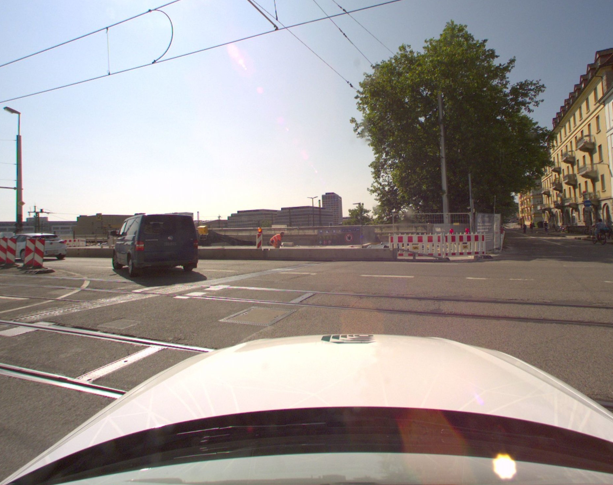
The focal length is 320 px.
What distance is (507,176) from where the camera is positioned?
62.2 feet

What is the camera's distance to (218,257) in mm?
16310

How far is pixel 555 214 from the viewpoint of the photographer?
195 ft

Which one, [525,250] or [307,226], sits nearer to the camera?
[525,250]

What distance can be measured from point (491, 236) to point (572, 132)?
44737mm

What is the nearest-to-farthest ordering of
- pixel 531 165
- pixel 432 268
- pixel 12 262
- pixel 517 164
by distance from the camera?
pixel 432 268 < pixel 12 262 < pixel 517 164 < pixel 531 165

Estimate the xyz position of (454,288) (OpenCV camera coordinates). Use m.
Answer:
(3.23, 0.97, 6.63)

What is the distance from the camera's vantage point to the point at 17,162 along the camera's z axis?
30132 millimetres

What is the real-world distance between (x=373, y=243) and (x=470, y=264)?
1111 centimetres

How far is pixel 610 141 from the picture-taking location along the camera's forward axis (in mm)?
29343

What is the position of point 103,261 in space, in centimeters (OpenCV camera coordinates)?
(-973, 85, 1701)

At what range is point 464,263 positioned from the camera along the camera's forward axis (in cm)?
1090

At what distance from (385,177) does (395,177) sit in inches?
232

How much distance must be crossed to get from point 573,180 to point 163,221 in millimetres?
55341

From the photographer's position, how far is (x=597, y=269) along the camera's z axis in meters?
8.45

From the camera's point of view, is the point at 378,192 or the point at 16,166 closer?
the point at 378,192

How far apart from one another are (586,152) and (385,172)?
105 feet

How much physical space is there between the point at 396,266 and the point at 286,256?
571cm

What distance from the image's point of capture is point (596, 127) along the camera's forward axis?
3322cm

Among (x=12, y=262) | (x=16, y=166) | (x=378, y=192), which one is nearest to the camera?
(x=12, y=262)

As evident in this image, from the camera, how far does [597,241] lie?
1978 cm

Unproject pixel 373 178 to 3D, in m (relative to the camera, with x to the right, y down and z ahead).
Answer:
(6.50, -6.06, 29.36)

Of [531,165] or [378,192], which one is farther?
[378,192]
